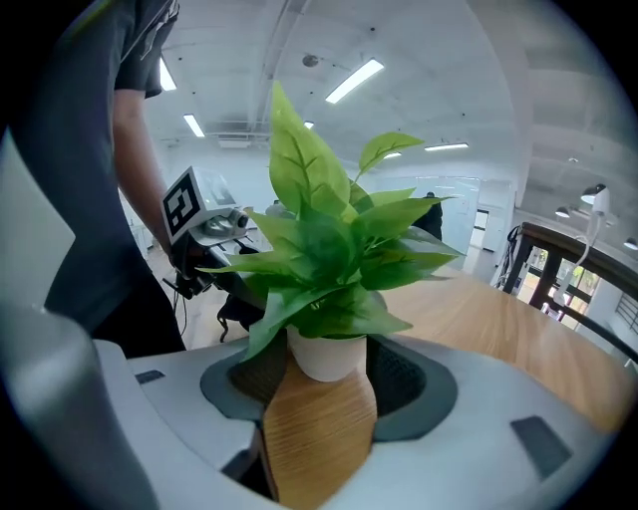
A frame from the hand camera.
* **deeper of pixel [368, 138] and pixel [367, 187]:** pixel [367, 187]
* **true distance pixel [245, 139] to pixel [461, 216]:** 6.54 m
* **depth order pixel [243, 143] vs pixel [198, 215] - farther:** pixel [243, 143]
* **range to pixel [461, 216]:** 3.37 m
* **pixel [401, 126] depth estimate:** 3.12 m
